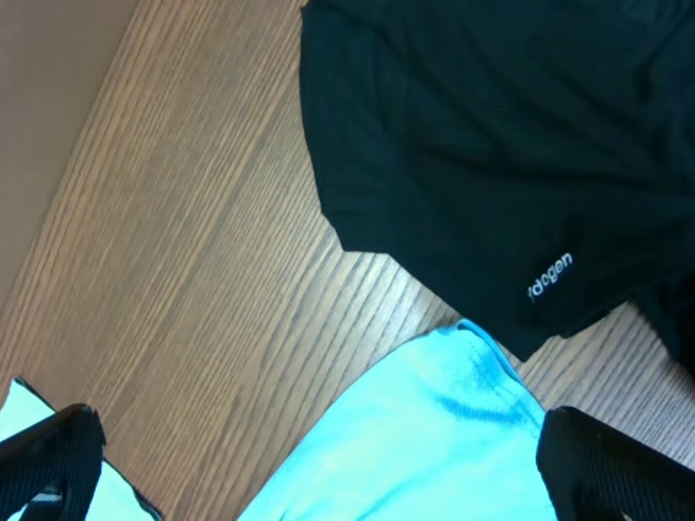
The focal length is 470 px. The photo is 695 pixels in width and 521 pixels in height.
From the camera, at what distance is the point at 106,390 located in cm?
40.2

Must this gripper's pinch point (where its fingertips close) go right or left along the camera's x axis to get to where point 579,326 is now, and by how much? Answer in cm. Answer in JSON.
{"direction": "right", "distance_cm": 14.1}

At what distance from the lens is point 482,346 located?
315 mm

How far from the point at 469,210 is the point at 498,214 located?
1.7 cm

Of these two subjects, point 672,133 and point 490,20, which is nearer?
point 672,133

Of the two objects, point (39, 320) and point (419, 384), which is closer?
point (419, 384)

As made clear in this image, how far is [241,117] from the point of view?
367mm

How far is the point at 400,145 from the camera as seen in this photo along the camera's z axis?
1.048 feet

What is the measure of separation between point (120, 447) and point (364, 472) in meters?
0.219

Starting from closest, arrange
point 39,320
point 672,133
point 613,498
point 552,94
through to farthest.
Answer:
point 613,498 → point 672,133 → point 552,94 → point 39,320

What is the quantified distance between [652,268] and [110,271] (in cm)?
39.6

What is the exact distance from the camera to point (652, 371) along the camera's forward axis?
0.290 meters

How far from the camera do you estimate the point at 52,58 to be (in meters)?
0.357

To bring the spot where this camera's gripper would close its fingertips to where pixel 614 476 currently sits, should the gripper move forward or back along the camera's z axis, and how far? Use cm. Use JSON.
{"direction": "back", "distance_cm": 2.0}

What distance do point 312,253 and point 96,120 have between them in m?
0.240

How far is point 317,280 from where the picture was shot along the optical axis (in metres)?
0.349

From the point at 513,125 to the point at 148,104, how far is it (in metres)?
0.294

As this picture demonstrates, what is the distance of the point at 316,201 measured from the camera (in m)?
0.349

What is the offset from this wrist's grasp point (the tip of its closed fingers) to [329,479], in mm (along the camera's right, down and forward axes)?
(-8, 126, 248)

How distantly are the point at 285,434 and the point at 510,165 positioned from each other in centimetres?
24.8

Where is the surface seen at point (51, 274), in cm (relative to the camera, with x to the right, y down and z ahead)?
(-27.7, 1.3, 42.1)

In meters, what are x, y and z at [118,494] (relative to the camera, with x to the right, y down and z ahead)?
(-0.201, 0.205, 0.397)

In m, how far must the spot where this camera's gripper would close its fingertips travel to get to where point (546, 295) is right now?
0.232

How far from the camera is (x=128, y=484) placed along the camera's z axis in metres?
0.394

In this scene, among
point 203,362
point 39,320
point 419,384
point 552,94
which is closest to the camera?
point 552,94

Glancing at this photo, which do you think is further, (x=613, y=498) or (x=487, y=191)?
(x=487, y=191)

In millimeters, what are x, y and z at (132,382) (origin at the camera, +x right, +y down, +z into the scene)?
(-186, 106, 394)
